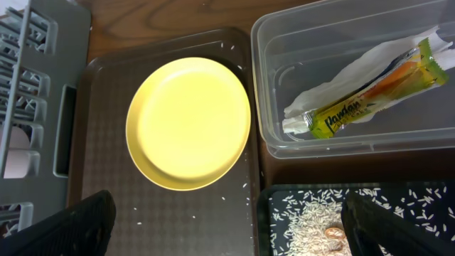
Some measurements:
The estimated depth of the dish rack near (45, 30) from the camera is three hundred sixty-four millimetres.
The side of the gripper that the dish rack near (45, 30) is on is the left.
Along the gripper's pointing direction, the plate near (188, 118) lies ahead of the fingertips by two hundred thirty-six millimetres.
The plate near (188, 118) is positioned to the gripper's left.
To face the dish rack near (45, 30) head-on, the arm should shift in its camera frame up.
